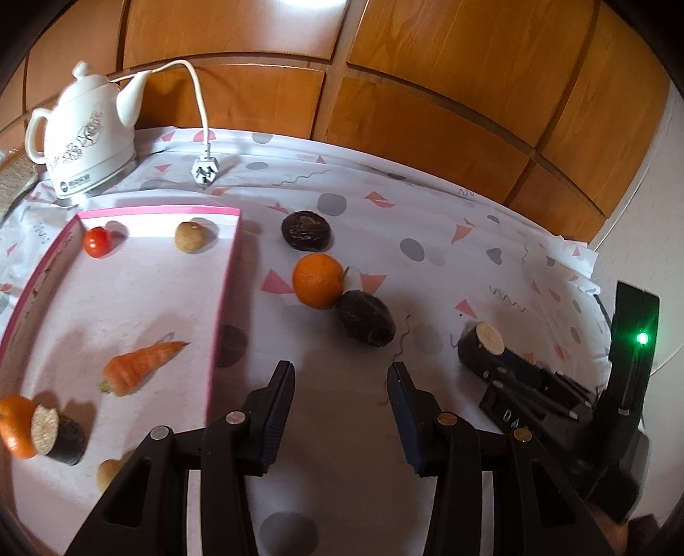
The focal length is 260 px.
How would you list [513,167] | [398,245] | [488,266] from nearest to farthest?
1. [398,245]
2. [488,266]
3. [513,167]

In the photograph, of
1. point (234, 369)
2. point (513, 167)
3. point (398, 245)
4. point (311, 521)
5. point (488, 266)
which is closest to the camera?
point (311, 521)

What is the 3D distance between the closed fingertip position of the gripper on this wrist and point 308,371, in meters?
0.04

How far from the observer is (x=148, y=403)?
112 mm

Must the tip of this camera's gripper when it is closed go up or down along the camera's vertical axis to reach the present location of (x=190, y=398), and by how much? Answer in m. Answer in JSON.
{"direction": "down", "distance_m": 0.022}

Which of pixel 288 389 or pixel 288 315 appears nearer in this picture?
pixel 288 389

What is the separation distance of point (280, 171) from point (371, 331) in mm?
257

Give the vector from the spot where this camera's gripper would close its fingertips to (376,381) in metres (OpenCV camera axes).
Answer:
(0.025, 0.020, 0.037)

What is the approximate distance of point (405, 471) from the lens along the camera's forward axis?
13.2 cm

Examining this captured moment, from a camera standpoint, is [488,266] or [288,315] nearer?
[288,315]

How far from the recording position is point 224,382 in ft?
0.45

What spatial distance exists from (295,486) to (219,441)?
7.6cm

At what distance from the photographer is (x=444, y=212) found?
0.36m

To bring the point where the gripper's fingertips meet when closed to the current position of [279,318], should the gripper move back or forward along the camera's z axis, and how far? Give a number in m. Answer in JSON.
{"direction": "forward", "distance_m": 0.046}

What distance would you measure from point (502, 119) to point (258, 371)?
497 millimetres

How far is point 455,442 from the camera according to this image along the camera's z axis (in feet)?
0.21

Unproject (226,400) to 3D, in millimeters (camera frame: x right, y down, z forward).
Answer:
(-64, 57, 131)

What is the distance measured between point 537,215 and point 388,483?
0.59 m

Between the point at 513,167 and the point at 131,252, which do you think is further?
the point at 513,167

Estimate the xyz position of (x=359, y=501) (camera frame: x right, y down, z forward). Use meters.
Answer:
(0.011, 0.113, 0.113)

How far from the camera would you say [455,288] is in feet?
0.86

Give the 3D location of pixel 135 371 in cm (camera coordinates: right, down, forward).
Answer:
(-11.4, 4.0, 11.0)

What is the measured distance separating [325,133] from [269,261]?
274mm

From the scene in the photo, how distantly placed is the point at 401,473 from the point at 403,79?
0.46 metres

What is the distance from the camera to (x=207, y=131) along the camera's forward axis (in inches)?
8.80

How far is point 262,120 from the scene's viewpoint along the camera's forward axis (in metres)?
0.32

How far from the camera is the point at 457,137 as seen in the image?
34.3 cm
